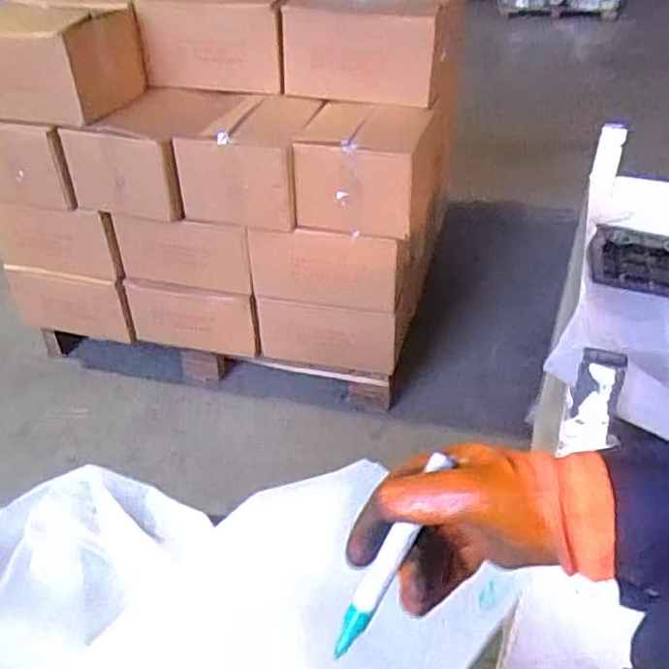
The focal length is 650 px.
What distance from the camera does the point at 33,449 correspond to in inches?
71.39

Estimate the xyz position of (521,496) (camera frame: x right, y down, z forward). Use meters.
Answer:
(0.100, 0.087, 0.347)

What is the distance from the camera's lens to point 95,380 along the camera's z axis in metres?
1.946

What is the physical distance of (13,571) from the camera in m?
0.859

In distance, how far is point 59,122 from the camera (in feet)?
5.488

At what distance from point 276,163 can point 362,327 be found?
510mm

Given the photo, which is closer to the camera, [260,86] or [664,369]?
[664,369]

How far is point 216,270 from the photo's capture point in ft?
5.673

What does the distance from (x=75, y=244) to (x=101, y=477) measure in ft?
3.342

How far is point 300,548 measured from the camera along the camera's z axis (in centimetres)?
69.7

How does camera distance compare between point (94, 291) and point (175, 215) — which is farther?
point (94, 291)

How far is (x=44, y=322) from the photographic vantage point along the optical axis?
2.008 metres

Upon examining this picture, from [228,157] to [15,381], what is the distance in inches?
45.04

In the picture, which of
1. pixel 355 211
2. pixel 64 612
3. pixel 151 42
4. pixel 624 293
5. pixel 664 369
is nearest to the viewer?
pixel 64 612

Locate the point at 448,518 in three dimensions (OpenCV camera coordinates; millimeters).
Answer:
(63, 101, 355)

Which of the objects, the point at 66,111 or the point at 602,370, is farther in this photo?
the point at 66,111

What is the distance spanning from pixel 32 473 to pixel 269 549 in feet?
4.278

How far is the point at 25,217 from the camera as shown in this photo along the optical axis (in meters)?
1.831

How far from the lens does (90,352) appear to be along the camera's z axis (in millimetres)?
2035

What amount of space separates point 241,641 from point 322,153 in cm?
104.5

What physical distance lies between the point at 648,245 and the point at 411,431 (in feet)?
2.517

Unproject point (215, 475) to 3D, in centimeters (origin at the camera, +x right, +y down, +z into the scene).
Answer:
(-30.8, 36.6, 167.6)

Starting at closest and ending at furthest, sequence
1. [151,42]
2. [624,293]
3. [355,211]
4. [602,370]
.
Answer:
[602,370] < [624,293] < [355,211] < [151,42]
